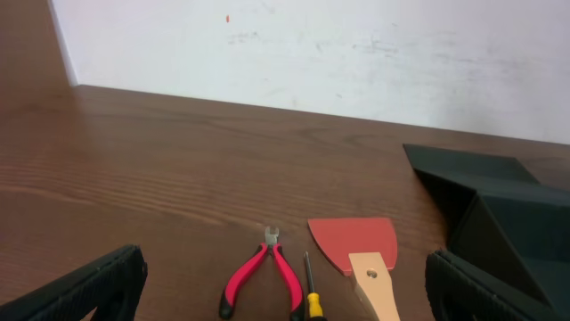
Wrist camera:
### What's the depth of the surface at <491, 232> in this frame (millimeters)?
252 mm.

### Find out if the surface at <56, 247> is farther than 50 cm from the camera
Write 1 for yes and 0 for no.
0

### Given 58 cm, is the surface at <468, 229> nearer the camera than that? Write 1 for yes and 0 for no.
1

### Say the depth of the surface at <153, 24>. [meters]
0.592 m.

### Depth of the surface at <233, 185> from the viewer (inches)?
15.5 in.

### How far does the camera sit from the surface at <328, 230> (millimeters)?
321 mm.

